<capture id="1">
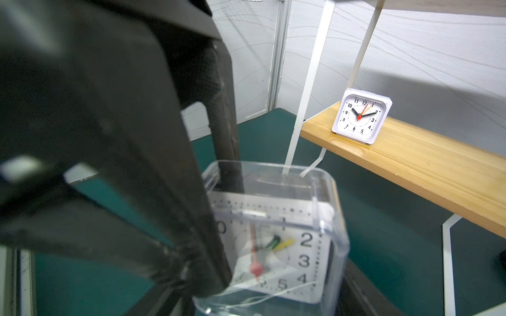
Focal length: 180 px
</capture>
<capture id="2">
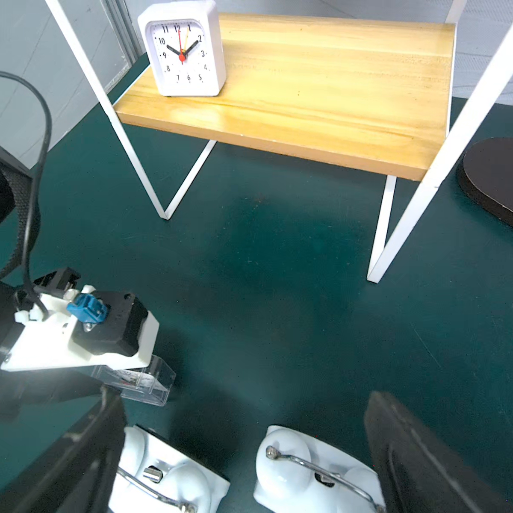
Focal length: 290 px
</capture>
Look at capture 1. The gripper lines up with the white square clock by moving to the right.
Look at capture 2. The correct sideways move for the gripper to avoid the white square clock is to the right.
